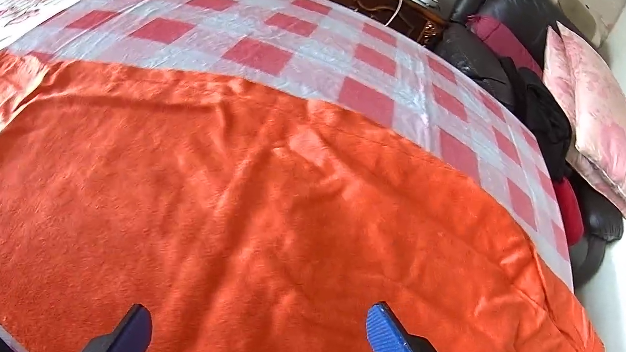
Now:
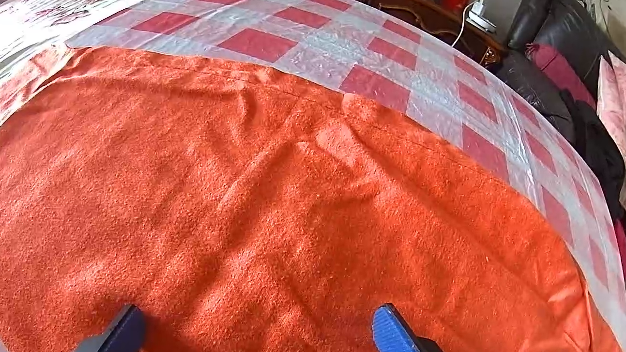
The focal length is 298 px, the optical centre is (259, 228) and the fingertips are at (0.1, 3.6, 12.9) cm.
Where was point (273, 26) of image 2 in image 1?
[187, 15]
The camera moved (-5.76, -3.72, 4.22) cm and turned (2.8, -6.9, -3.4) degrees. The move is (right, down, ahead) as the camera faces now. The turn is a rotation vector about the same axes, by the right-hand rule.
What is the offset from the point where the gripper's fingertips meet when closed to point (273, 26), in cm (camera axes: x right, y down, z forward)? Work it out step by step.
Match in image 1: (187, 15)
Lens distortion: too large to triangulate
Depth by eye ≈ 24.8 cm
Right of the camera ≈ 1.3 cm
Down from the camera ≈ -20.1 cm
From the fingertips = (right, down, depth) − fingertips = (1.3, -20.1, 24.8) − (0.1, 3.6, 12.9) = (1.2, -23.7, 11.9) cm
Between the fingers? no
